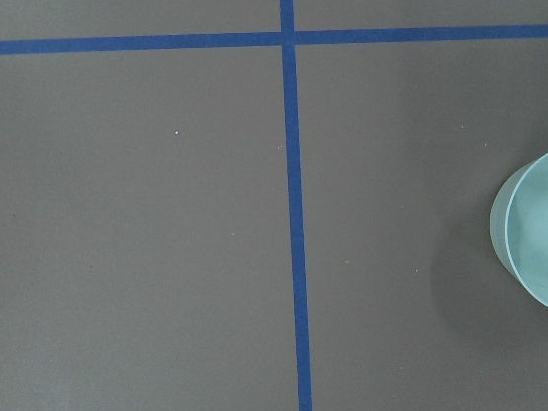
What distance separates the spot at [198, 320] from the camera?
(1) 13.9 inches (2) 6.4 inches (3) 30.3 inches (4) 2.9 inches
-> (1) 13.9 inches
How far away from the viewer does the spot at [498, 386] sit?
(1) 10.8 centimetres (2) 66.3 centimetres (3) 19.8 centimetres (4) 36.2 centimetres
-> (4) 36.2 centimetres
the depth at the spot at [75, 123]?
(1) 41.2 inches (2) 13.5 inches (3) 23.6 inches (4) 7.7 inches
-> (2) 13.5 inches
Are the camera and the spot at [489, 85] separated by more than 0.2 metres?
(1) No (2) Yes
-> (2) Yes
